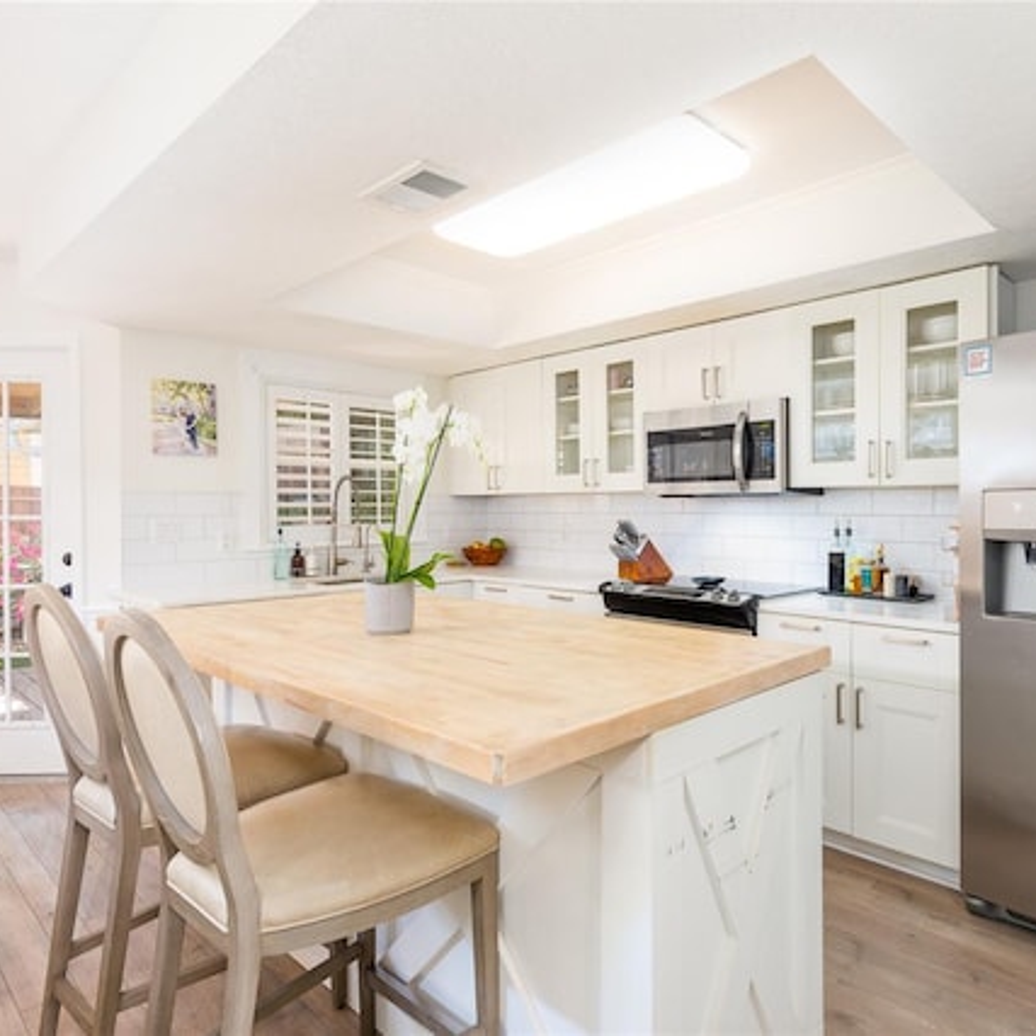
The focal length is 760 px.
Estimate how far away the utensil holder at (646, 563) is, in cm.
366.1
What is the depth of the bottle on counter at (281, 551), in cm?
400.0
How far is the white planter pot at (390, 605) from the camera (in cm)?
190.6
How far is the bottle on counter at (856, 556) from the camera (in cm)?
326.0
